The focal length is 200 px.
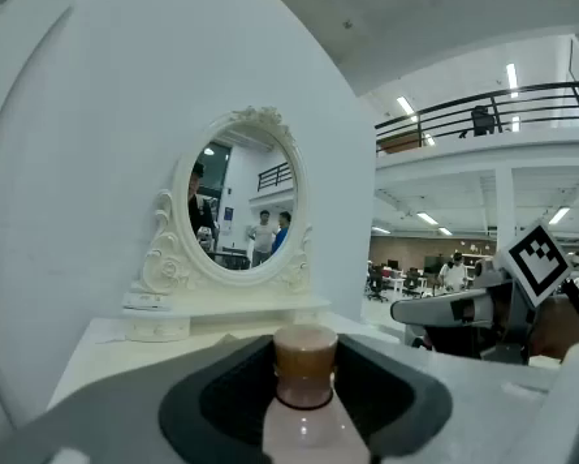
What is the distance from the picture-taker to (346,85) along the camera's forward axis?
111.9 centimetres

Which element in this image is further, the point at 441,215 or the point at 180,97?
the point at 441,215

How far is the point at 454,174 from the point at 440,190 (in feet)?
3.269

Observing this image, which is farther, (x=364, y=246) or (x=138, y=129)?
(x=364, y=246)

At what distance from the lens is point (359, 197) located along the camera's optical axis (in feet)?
3.858

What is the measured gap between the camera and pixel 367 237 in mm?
1251

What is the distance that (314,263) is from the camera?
0.923m

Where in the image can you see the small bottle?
(307,443)

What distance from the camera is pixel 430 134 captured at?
278.3cm

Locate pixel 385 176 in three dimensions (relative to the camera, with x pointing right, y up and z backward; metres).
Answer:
(1.583, 0.927, -2.981)

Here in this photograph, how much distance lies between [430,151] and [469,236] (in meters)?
4.315

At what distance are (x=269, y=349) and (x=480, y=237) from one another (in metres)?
7.341

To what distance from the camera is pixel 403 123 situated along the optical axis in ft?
10.067

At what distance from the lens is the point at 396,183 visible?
3.013 meters

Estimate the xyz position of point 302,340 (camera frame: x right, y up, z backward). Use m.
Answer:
(0.006, -0.052, -0.086)

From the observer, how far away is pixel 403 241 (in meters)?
5.659

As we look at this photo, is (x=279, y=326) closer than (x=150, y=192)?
No

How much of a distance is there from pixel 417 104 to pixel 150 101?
6079 millimetres
